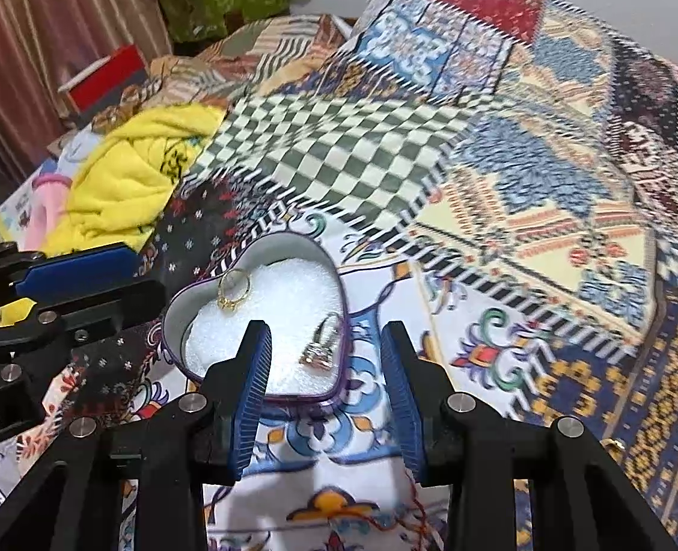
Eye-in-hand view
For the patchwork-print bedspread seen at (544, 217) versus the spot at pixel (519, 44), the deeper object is the spot at pixel (519, 44).
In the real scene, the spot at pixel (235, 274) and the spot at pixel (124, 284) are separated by 8.6 cm, point to point.
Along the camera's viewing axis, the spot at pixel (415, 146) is 25.1 cm out.
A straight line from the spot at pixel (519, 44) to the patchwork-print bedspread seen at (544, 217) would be 43.0 cm long.
